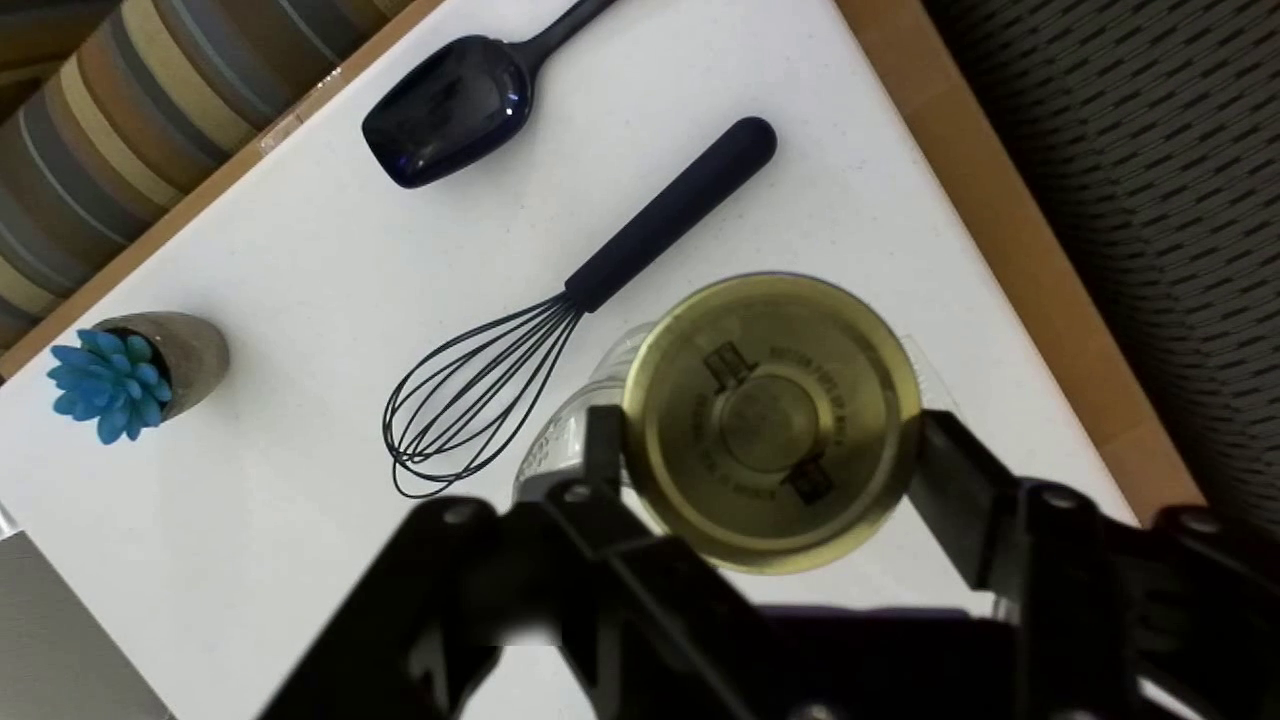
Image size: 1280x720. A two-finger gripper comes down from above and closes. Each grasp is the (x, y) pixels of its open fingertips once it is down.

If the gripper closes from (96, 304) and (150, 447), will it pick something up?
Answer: Yes

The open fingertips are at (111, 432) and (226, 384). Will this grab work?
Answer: Yes

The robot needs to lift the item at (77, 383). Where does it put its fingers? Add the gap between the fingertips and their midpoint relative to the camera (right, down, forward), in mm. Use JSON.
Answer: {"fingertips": [[127, 297], [162, 447]], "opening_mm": 84, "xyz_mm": [-269, 6, 399]}

